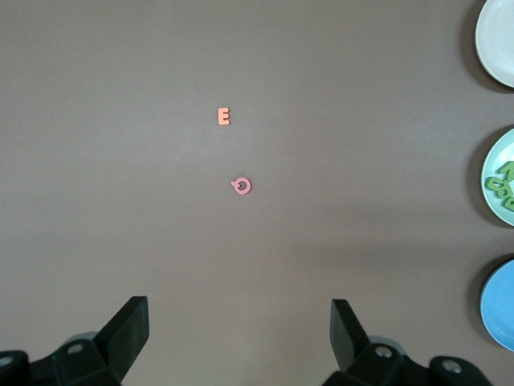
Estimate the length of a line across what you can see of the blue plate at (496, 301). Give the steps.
Real size ≈ 14.1 cm
Opposite edges: (497, 269), (497, 340)
Apparent size = 340 - 269 = 71 px
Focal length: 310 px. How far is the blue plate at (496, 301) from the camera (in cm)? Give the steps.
Depth = focal length × real size / apparent size = 310 × 14.1 / 71 = 61.6 cm
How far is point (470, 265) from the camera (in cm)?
60.7
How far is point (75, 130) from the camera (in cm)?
63.8
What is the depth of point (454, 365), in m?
0.094
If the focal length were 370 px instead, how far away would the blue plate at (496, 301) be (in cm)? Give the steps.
Depth = focal length × real size / apparent size = 370 × 14.1 / 71 = 73.5 cm
